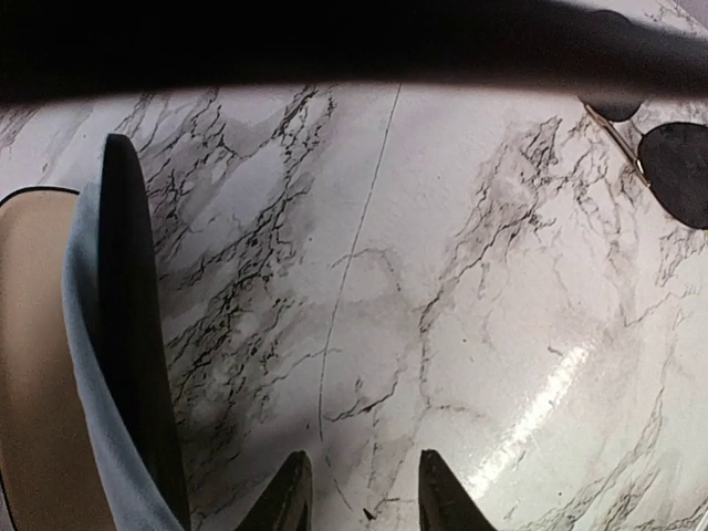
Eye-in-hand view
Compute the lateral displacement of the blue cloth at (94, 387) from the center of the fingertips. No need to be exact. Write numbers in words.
Left seventy-five millimetres
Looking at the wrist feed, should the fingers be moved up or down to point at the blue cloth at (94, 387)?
Up
